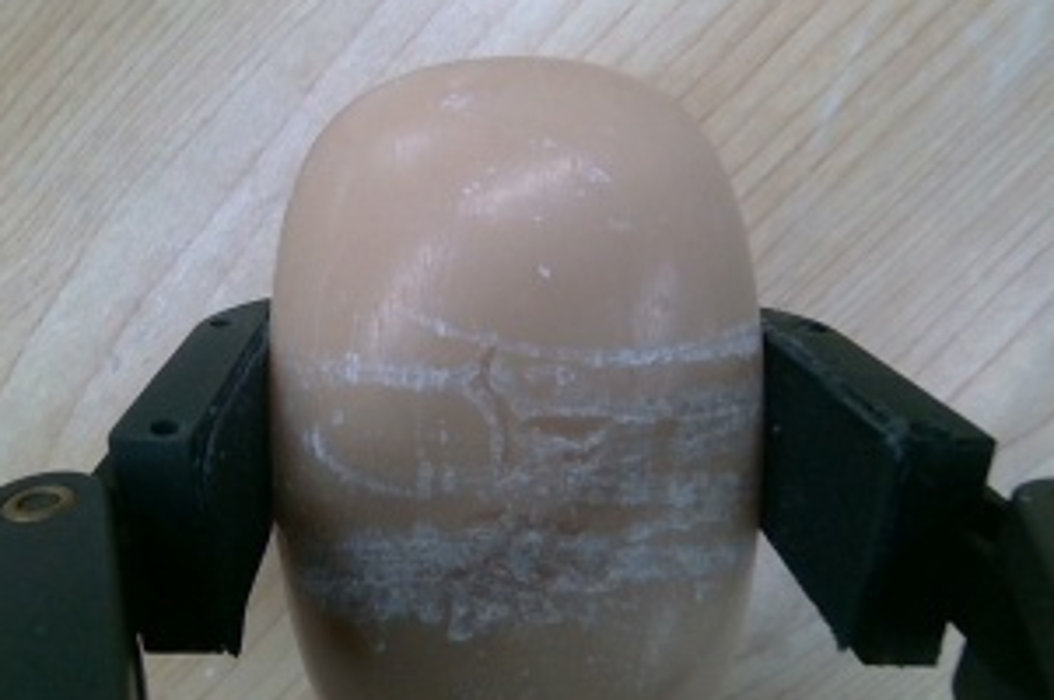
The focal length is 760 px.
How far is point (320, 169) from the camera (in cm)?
7.6
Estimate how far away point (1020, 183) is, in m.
0.13
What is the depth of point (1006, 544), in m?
0.06
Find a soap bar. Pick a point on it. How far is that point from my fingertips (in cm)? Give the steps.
Where the fingertips would meet: pixel (498, 360), depth ≈ 11.2 cm
Soap bar: pixel (516, 320), depth ≈ 6.7 cm
Forward = object depth − fingertip depth = 6.7 − 11.2 = -4.5 cm
Right of the fingertips ≈ -0.2 cm
Down from the fingertips ≈ -0.4 cm
Total distance = √(forward² + right² + down²) = √((-4.5)² + (-0.2)² + (-0.4)²) = 4.5 cm
